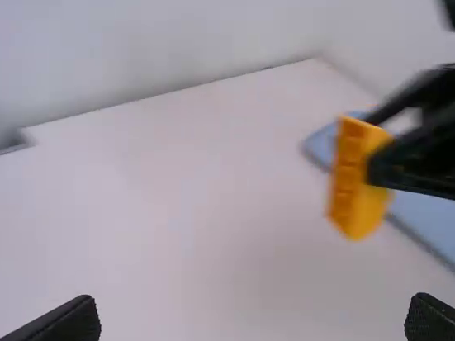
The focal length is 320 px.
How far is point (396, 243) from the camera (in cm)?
43.6
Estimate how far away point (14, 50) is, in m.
0.318
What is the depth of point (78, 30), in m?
0.350
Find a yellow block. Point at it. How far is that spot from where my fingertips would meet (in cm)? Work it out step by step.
Where the fingertips would meet: pixel (255, 311), depth ≈ 9.5 cm
Yellow block: pixel (357, 207), depth ≈ 17.2 cm
Forward = object depth − fingertip depth = 17.2 − 9.5 = 7.7 cm
Right of the fingertips ≈ 5.5 cm
Down from the fingertips ≈ -2.8 cm
Distance = √(forward² + right² + down²) = √(7.7² + 5.5² + (-2.8)²) = 9.9 cm
